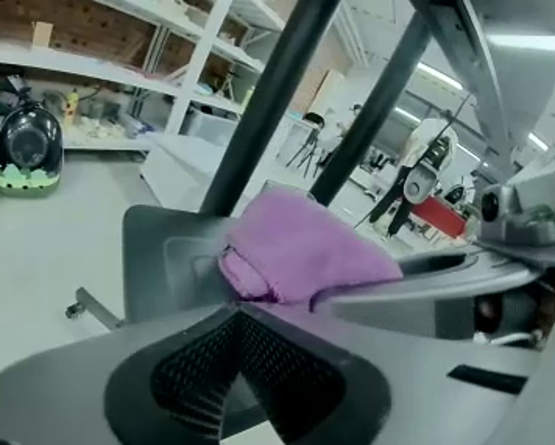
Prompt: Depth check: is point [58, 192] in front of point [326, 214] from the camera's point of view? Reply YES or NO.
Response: NO

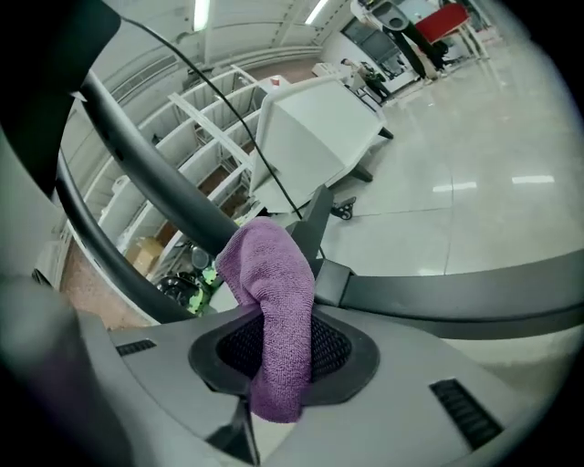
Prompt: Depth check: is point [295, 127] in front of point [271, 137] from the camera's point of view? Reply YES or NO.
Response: YES

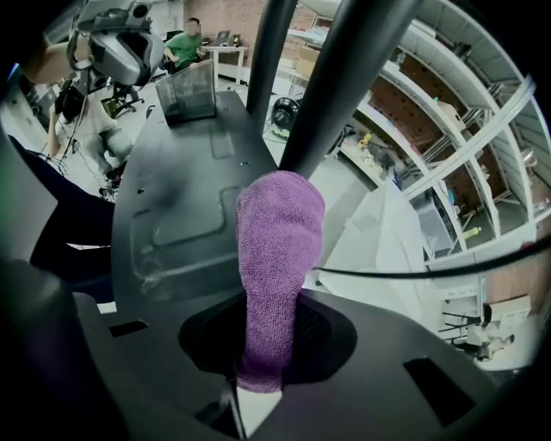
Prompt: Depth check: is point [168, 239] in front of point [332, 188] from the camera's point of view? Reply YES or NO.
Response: YES

